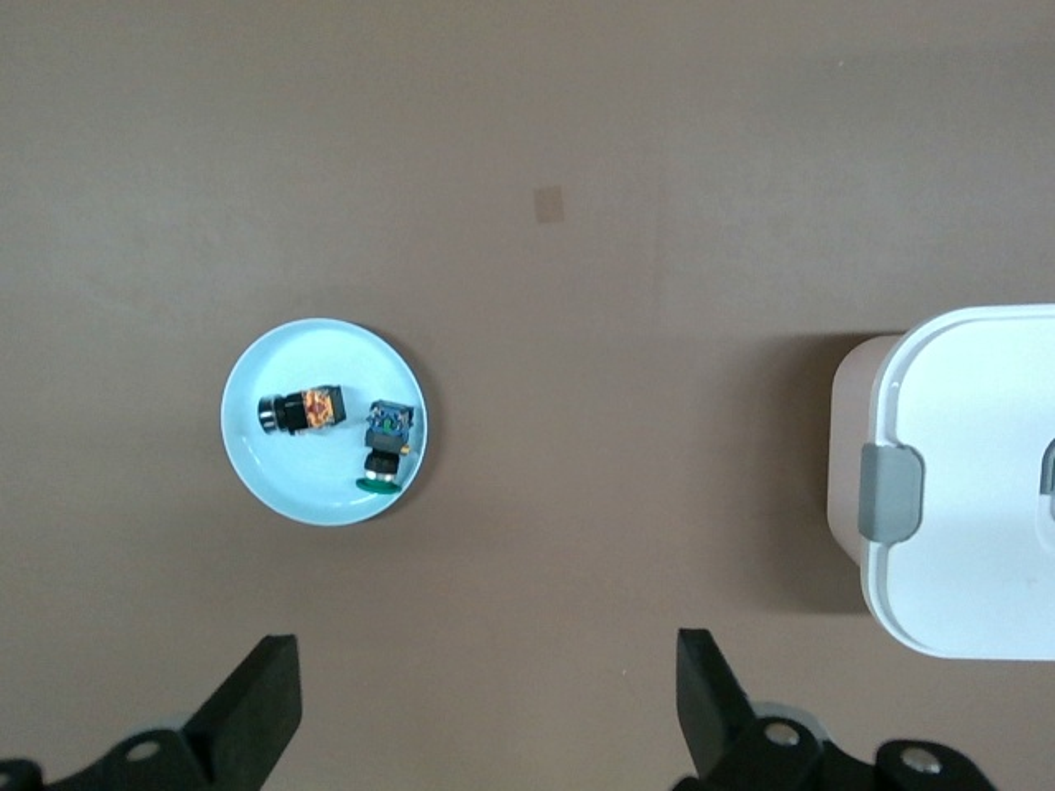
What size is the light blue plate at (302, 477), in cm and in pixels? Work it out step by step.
Real span ≈ 18.4 cm
Edges: (323, 318), (323, 524)
Apparent span = 524 − 318 = 206 px
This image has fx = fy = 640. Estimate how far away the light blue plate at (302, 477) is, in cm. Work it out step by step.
Distance = focal length × real span ÷ apparent span = 640 × 18.4 ÷ 206 = 57.2 cm
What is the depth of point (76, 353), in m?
0.579
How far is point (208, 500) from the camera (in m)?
0.594
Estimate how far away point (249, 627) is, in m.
0.609
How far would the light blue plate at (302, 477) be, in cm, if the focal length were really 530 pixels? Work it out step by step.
Distance = focal length × real span ÷ apparent span = 530 × 18.4 ÷ 206 = 47.3 cm
